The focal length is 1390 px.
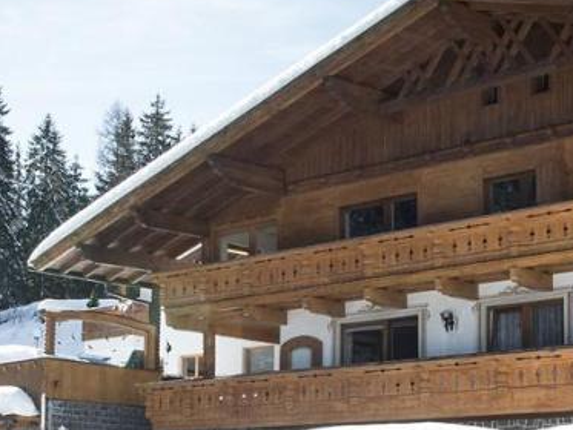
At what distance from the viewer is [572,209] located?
2185 cm

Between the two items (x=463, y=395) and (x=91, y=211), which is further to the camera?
(x=91, y=211)

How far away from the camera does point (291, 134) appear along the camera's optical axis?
27570 millimetres

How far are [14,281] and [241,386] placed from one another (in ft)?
181

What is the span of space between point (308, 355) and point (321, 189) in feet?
10.9

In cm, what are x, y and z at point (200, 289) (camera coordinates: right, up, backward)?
(-171, -148, -2760)

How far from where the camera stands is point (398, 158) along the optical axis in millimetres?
25993

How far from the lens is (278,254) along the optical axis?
2635 cm

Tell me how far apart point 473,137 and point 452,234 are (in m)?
2.27

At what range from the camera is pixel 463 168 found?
2498 cm

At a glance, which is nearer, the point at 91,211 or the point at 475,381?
the point at 475,381

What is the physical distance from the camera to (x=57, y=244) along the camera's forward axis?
96.9 feet

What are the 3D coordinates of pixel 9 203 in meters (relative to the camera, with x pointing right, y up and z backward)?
(-15.67, 0.66, -78.47)

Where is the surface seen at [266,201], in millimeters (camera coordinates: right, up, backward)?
(-413, 270, -28543)

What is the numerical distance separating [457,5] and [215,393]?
29.1 feet

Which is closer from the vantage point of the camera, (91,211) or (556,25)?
(556,25)

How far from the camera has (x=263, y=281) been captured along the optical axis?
26.6 meters

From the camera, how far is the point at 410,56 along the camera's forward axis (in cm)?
2507

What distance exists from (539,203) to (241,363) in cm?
876

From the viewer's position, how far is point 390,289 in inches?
985

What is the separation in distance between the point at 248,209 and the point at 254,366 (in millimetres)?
3321
